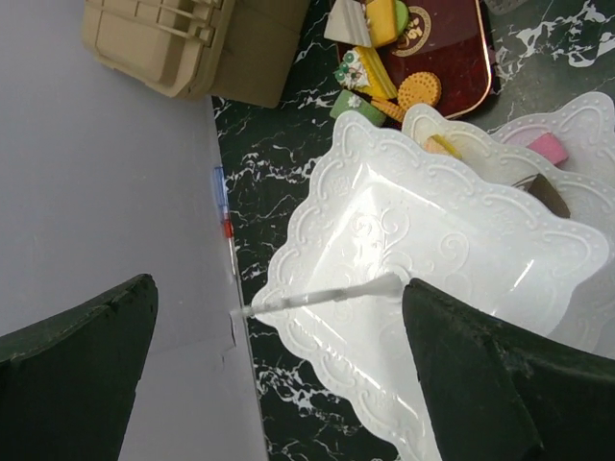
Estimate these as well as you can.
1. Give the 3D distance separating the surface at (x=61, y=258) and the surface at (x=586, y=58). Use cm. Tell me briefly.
The distance is about 61 centimeters.
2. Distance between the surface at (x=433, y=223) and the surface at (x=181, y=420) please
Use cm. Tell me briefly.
Roughly 52 centimeters.
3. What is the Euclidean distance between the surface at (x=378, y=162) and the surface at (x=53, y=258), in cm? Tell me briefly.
Roughly 45 centimeters in a straight line.
